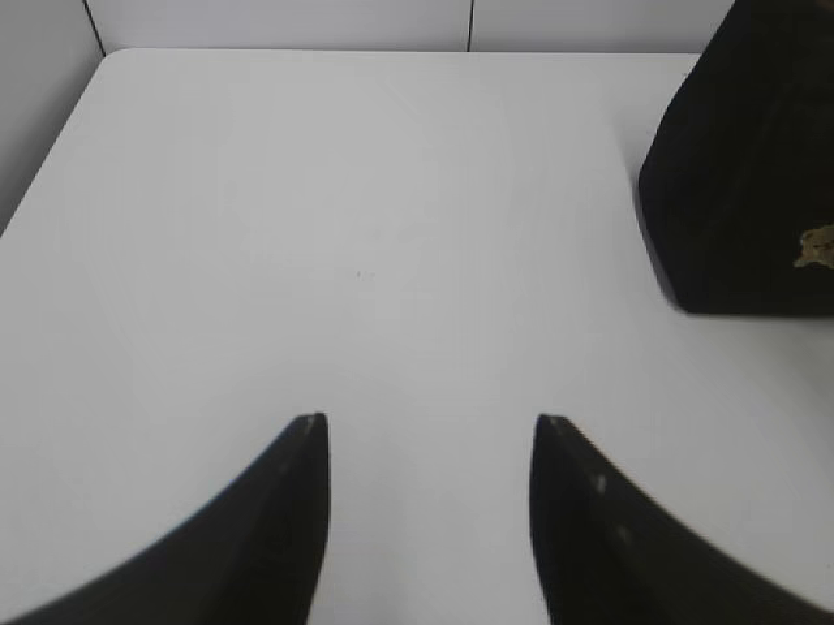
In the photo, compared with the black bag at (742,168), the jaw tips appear lower.
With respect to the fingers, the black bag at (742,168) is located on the right.
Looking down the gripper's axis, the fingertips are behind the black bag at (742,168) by 27 centimetres.
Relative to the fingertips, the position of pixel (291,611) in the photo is lower.
